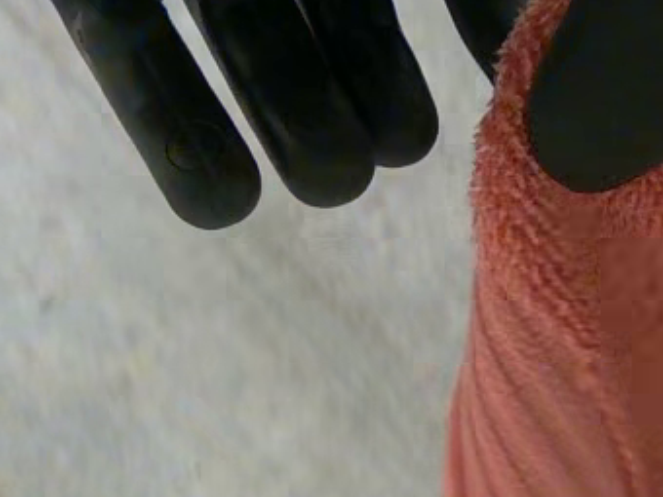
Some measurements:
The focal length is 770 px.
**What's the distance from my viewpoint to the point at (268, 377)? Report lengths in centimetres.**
62.7

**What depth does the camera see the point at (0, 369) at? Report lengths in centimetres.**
58.7

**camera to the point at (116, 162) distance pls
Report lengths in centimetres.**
63.8

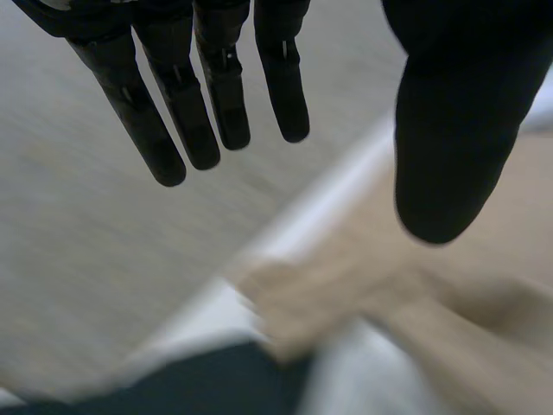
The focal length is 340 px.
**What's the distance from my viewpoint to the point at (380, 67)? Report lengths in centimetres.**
82.6

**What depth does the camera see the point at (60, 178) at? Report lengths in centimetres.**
60.6

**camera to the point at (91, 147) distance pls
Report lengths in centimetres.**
61.9

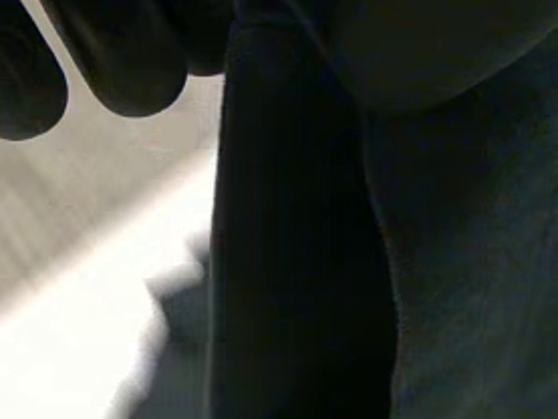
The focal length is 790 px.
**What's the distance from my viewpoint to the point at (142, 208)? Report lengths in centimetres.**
78.0

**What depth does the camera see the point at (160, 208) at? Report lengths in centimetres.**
75.3

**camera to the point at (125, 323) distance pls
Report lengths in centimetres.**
56.0

